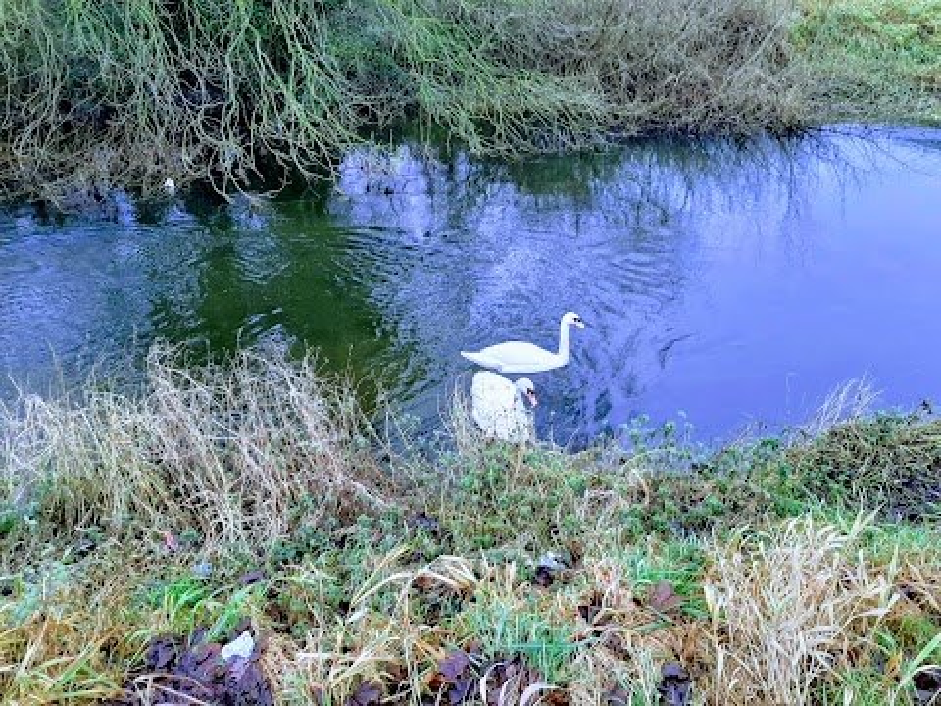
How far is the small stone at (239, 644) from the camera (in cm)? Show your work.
Edges: (222, 659), (253, 637)
True size ≈ 14.4 cm
Size in the image = sqrt((253 - 222)^2 + (659 - 637)^2) = 38 px
Focal length ≈ 870 px
Depth = focal length * true size / size in the image = 870 * 14.4 / 38 = 329.7 cm
